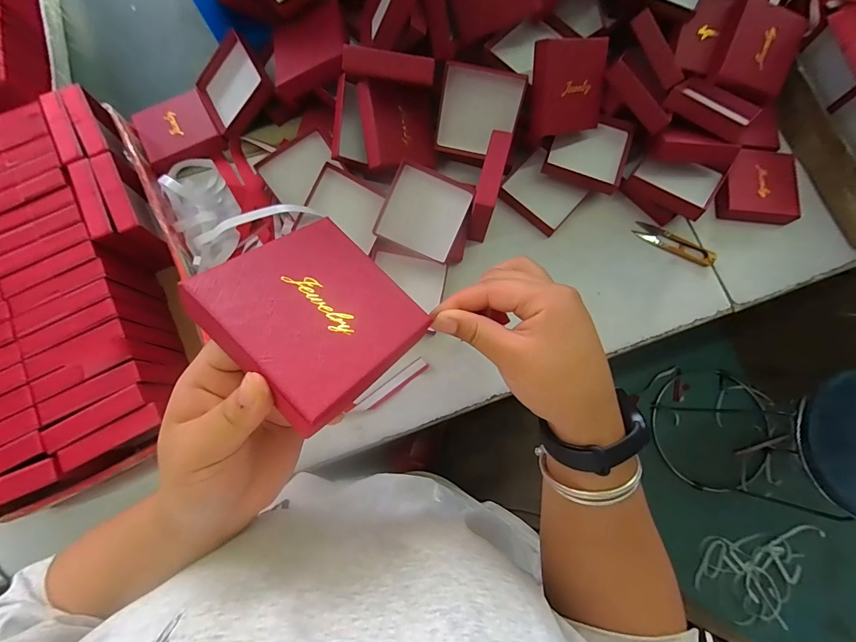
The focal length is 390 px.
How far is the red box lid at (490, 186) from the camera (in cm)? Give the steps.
Opposite edges: (504, 131), (473, 240)
Physical size ~ 13.1 cm
Size in pixels = sqrt((504 - 473)**2 + (240 - 131)**2) = 113 px
Distance from the camera = focal length * physical size / size in pixels = 390 * 13.1 / 113 = 45.2 cm
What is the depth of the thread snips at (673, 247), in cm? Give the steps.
Opposite edges: (636, 227), (714, 262)
Physical size ~ 10.5 cm
Size in pixels = sqrt((714 - 636)**2 + (262 - 227)**2) = 85 px
Distance from the camera = focal length * physical size / size in pixels = 390 * 10.5 / 85 = 48.2 cm
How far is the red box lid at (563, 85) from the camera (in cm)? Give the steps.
Opposite edges: (607, 38), (532, 144)
Physical size ~ 14.5 cm
Size in pixels = sqrt((607 - 532)**2 + (144 - 38)**2) = 130 px
Distance from the camera = focal length * physical size / size in pixels = 390 * 14.5 / 130 = 43.5 cm
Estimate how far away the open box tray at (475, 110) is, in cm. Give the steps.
Opposite edges: (488, 68), (469, 157)
Physical size ~ 10.7 cm
Size in pixels = sqrt((488 - 469)**2 + (157 - 68)**2) = 91 px
Distance from the camera = focal length * physical size / size in pixels = 390 * 10.7 / 91 = 45.9 cm
